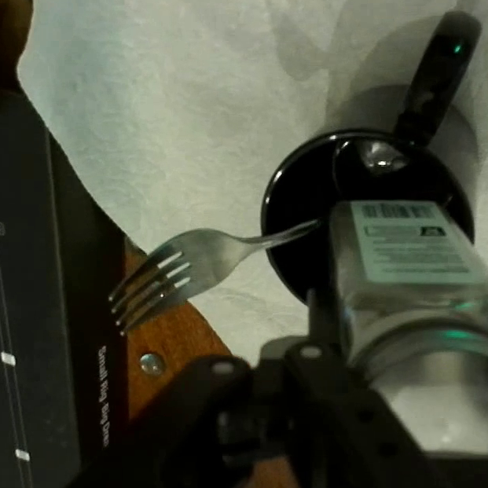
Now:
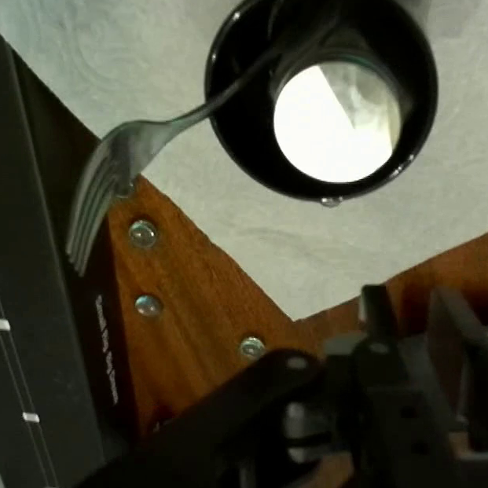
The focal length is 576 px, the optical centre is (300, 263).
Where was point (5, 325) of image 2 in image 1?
[11, 361]
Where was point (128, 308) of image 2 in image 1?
[133, 364]
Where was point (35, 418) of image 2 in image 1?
[26, 457]
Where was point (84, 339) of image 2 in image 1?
[80, 386]
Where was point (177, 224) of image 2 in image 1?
hidden
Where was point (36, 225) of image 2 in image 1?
[49, 271]
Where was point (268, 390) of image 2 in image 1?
on the gripper
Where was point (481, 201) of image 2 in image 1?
hidden
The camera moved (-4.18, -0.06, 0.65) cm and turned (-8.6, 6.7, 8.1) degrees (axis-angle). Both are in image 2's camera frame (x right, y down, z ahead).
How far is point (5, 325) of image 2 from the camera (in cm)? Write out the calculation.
Same point in image 1: (11, 361)
Lens distortion: small
With the camera's turn undone = (11, 361) rotated by (8.6, -6.7, -8.1) degrees = (-60, 324)
Parallax in x = -60 − 5 = -65 px
Pixels from centre = -60 − 300 = -360 px
Depth = (focal length × move right − pixels from centre × move ahead) / parallax = (576 × (-4.18) − (-360) × 0.65) / (-65) = (-2407.68 − (-234)) / (-65) = -2173.68 / (-65) = 33.4 cm
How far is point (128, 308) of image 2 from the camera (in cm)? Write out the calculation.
Same point in image 1: (133, 364)
Lens distortion: small
With the camera's turn undone = (133, 364) rotated by (8.6, -6.7, -8.1) degrees = (71, 307)
Parallax in x = 71 − 128 = -57 px
Pixels from centre = 71 − 300 = -229 px
Depth = (focal length × move right − pixels from centre × move ahead) / parallax = (576 × (-4.18) − (-229) × 0.65) / (-57) = (-2407.68 − (-148.85)) / (-57) = -2258.83 / (-57) = 39.6 cm
